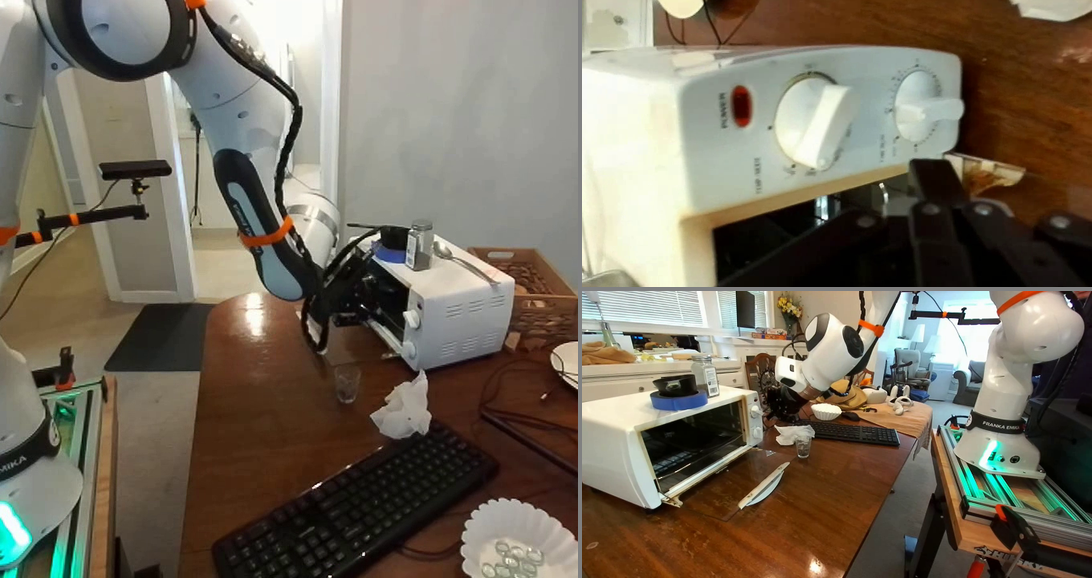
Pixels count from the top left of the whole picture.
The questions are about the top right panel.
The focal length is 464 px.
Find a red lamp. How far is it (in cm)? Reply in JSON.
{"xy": [742, 107], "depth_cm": 18.4}
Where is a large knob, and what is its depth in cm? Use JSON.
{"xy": [815, 120], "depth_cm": 19.6}
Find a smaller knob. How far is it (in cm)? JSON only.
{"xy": [919, 108], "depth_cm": 23.6}
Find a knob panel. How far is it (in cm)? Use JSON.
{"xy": [872, 146], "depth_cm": 23.8}
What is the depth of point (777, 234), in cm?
41.7
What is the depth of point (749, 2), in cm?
49.4
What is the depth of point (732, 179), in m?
0.18
